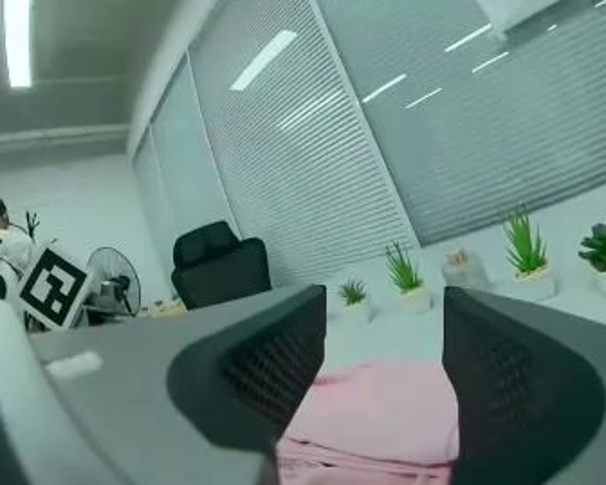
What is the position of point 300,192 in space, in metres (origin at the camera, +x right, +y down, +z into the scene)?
(-0.017, -0.223, 1.239)

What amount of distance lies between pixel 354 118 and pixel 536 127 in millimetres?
624

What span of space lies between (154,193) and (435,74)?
298.2cm

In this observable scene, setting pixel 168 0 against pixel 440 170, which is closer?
pixel 440 170

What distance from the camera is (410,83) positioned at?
0.718 meters

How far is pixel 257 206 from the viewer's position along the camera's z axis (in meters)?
1.531

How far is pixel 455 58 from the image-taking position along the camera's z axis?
0.585 meters

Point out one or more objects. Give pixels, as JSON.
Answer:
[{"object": "shirt", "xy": [350, 473]}]

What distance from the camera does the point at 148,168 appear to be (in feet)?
9.309

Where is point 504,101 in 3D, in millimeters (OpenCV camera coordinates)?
(550, -369, 545)

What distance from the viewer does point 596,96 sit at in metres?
0.363

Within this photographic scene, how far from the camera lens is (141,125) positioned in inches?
105.35

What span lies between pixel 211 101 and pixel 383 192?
1264mm

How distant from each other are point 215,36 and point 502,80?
162.8cm

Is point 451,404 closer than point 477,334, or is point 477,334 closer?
point 477,334

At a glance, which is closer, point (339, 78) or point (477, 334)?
point (477, 334)

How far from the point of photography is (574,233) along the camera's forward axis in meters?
0.353

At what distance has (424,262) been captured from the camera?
71.2 centimetres
